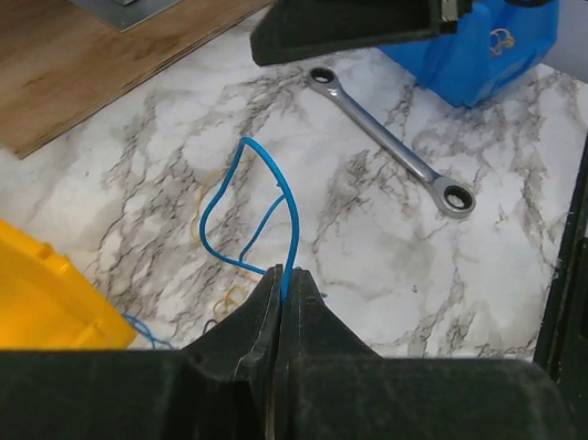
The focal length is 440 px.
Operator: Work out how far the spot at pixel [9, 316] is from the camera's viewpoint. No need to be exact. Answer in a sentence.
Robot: In this image, the depth of the spot at pixel [9, 316] is roughly 12 in.
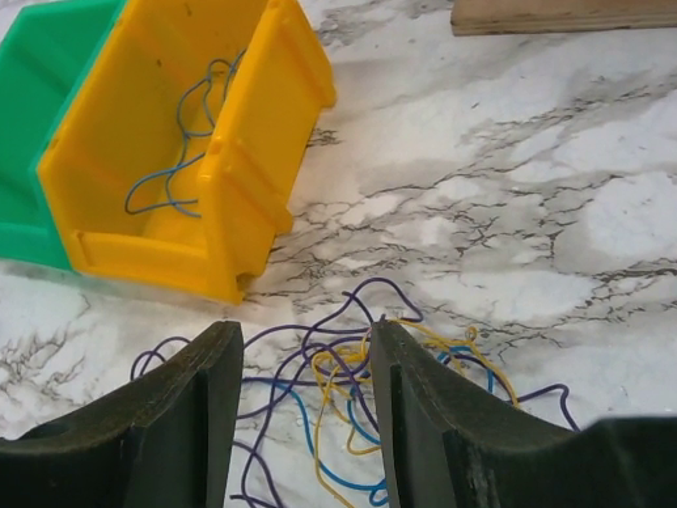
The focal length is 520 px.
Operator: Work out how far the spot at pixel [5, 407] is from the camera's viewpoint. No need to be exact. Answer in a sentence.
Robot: In this image, the depth of the spot at pixel [5, 407] is roughly 13 in.
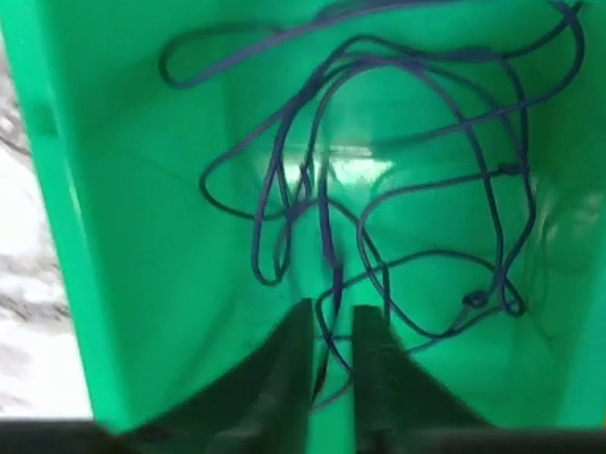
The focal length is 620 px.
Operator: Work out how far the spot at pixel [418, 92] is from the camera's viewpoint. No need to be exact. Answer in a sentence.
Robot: In this image, the depth of the spot at pixel [418, 92] is roughly 7 in.
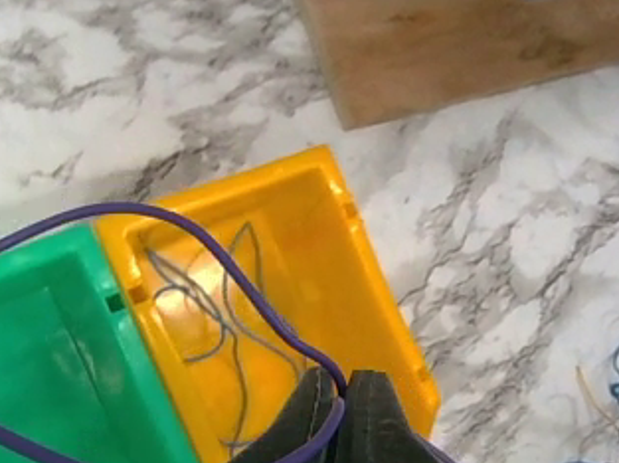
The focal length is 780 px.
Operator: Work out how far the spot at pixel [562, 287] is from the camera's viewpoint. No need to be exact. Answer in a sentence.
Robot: In this image, the depth of the spot at pixel [562, 287] is roughly 21 in.
